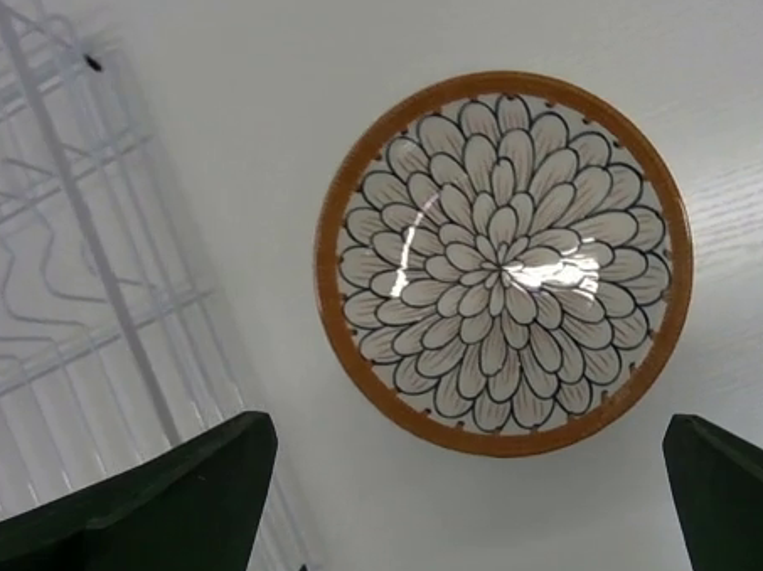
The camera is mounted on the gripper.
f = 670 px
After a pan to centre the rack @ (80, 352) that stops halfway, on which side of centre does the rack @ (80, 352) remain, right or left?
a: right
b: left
b
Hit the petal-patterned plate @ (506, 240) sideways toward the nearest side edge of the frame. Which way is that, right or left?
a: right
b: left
a
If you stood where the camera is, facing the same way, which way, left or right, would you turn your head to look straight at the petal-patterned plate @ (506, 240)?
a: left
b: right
b
